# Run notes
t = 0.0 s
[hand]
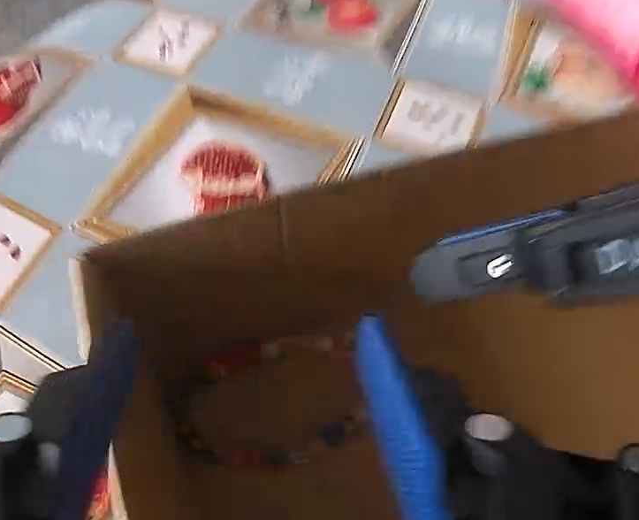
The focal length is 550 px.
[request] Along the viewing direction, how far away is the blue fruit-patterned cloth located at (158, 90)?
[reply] Approx. 36.7 centimetres.
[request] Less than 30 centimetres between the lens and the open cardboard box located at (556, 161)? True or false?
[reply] True.
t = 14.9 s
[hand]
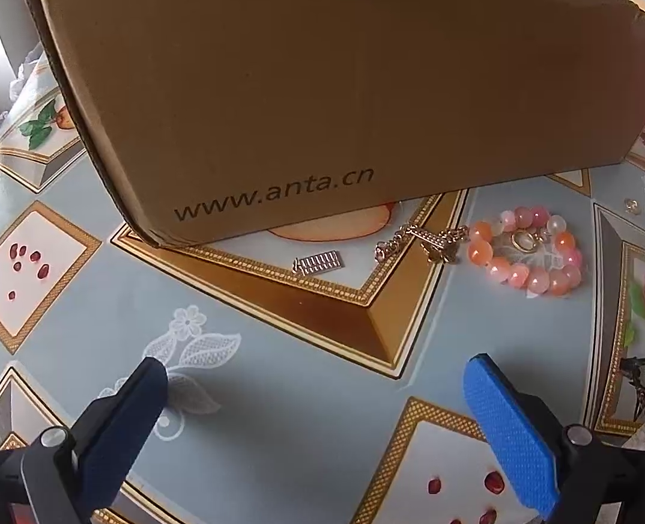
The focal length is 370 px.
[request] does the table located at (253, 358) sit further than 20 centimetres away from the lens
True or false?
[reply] False.
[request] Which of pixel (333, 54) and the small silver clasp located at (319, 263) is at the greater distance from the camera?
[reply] The small silver clasp located at (319, 263).
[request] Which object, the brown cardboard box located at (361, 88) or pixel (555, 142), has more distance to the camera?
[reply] Pixel (555, 142).
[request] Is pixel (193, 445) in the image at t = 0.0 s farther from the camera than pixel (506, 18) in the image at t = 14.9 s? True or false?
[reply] True.
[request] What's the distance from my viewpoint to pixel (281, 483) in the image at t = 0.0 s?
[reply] Approx. 24.4 centimetres.
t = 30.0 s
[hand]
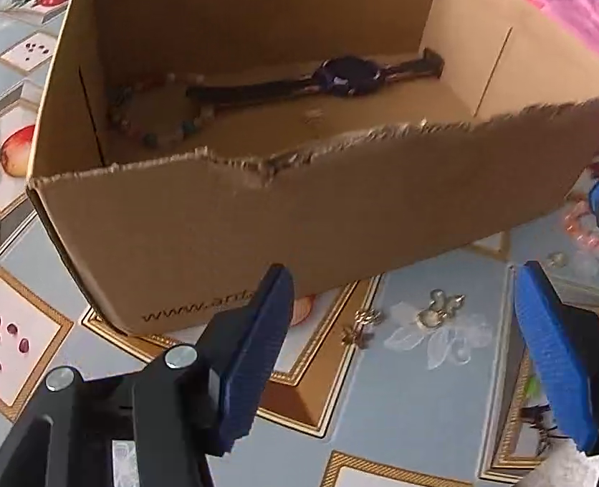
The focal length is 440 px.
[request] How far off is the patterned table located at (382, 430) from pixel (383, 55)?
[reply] Approx. 32.9 centimetres.
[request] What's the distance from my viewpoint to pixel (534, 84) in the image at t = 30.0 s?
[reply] Approx. 26.5 centimetres.
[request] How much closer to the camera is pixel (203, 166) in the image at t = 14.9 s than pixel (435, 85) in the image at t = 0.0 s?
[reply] 26.9 centimetres.
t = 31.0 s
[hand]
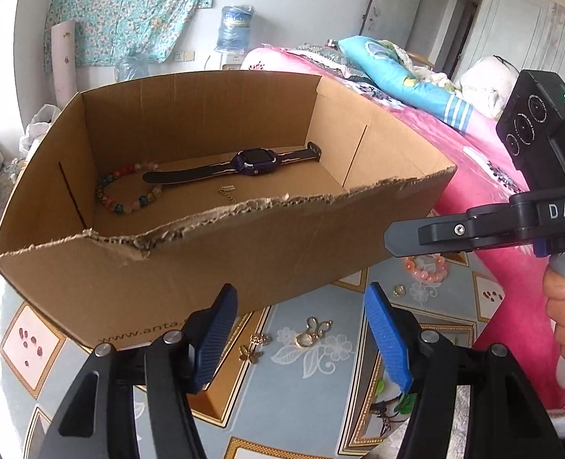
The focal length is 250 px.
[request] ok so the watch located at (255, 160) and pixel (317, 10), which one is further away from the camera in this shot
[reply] Pixel (317, 10).
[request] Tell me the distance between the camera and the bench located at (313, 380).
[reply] Approx. 15.1 centimetres.
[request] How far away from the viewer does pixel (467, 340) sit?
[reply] Approx. 18.0 centimetres.
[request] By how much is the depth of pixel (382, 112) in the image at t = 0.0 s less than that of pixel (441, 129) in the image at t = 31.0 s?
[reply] 15.4 centimetres.
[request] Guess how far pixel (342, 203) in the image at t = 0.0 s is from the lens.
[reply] Approx. 20.4 centimetres.
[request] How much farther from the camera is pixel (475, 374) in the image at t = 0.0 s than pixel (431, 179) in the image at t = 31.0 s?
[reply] 12.6 centimetres.
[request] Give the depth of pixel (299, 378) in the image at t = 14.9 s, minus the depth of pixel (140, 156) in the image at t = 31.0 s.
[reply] -14.4 centimetres.
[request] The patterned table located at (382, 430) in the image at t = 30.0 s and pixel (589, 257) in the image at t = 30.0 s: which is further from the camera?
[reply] Pixel (589, 257) in the image at t = 30.0 s.
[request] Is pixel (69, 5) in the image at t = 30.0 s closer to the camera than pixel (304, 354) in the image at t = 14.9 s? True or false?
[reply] False.
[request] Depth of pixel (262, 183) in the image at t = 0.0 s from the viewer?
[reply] Approx. 33.2 centimetres.
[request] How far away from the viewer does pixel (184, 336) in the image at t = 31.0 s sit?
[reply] Approx. 7.8 centimetres.
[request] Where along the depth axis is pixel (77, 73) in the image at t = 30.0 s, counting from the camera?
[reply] Approx. 19.6 centimetres.
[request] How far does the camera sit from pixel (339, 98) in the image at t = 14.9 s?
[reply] Approx. 10.7 centimetres.
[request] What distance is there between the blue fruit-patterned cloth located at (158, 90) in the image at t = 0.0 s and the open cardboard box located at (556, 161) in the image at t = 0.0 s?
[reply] Approx. 27.5 centimetres.
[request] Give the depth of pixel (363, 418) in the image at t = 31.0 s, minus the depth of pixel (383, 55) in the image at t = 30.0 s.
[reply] -24.9 centimetres.
